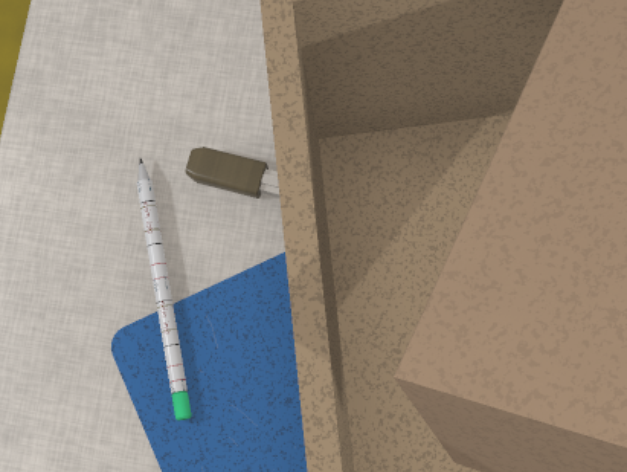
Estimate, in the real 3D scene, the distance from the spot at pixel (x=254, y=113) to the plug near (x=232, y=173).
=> Roughly 1.6 inches
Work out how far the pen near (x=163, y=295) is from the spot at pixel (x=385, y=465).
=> Roughly 5.6 inches
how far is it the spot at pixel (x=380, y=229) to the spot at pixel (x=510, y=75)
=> Roughly 4.0 inches
